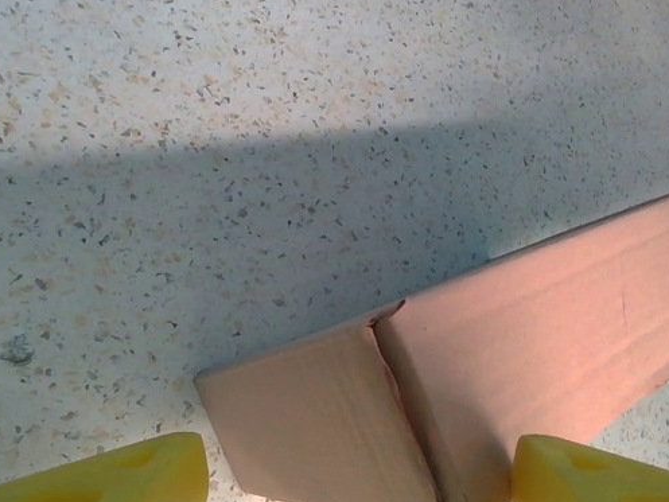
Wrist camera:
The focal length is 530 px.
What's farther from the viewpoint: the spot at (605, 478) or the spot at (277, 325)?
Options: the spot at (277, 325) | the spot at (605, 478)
the spot at (277, 325)
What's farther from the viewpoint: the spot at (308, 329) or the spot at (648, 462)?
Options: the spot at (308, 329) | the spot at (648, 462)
the spot at (648, 462)
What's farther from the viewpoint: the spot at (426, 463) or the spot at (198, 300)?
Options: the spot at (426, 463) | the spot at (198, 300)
the spot at (198, 300)
